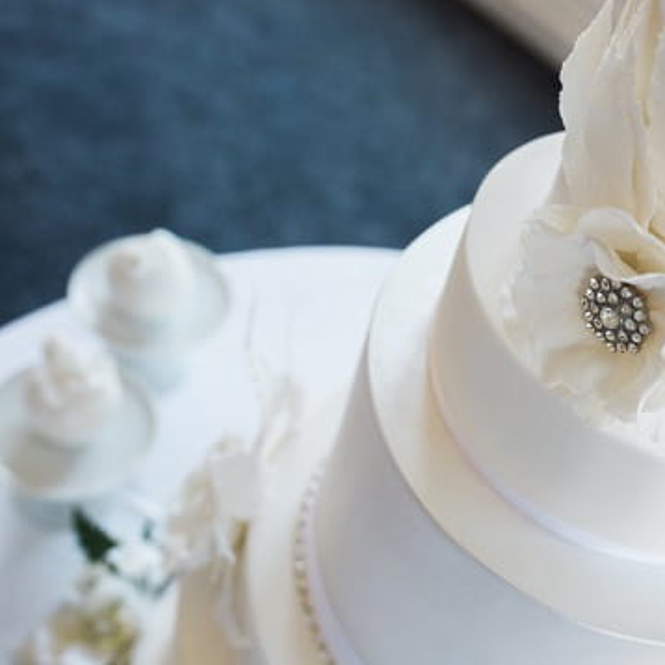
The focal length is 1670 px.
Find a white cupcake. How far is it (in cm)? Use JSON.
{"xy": [73, 392], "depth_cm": 102.3}
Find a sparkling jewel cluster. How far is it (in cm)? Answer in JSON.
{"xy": [615, 312], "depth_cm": 63.9}
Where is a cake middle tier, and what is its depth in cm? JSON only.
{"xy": [619, 461], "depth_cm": 68.7}
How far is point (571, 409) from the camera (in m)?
0.686
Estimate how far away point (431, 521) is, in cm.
71.9
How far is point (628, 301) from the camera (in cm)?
63.6
